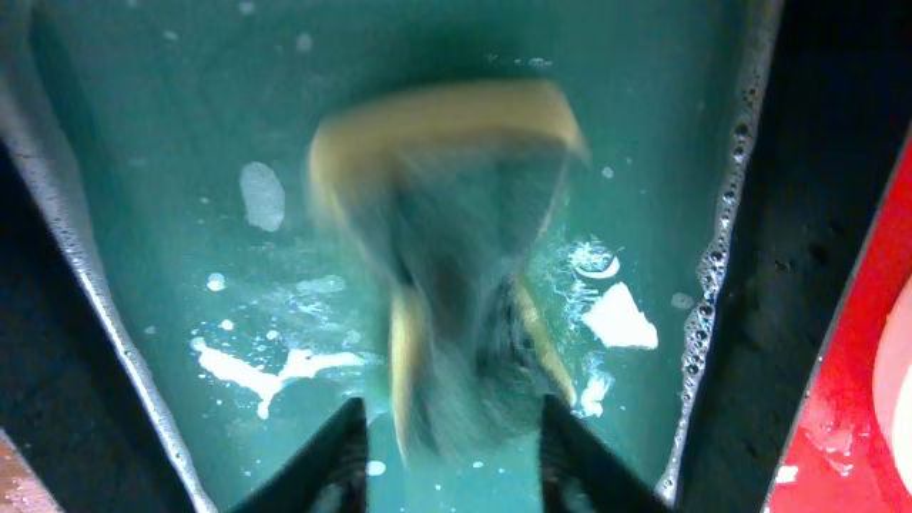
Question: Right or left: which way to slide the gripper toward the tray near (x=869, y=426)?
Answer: Right

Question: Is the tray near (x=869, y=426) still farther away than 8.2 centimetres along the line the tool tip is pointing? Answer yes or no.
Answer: No

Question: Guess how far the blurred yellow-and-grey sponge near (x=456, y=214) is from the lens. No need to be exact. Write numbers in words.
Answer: Ten centimetres

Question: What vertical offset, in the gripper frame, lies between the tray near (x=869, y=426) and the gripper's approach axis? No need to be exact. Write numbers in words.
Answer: Down by five centimetres

